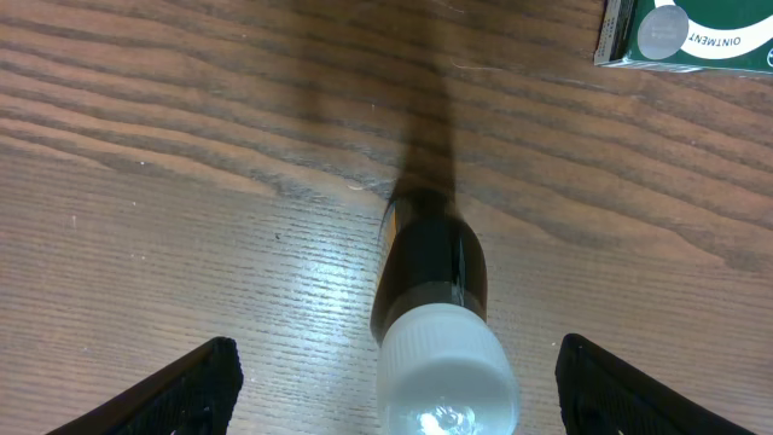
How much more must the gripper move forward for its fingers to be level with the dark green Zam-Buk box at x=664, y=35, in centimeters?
approx. 8.5 cm
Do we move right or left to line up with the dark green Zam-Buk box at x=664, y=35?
right
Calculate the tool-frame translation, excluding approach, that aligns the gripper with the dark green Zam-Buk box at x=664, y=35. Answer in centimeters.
10.0 cm right, 7.0 cm up
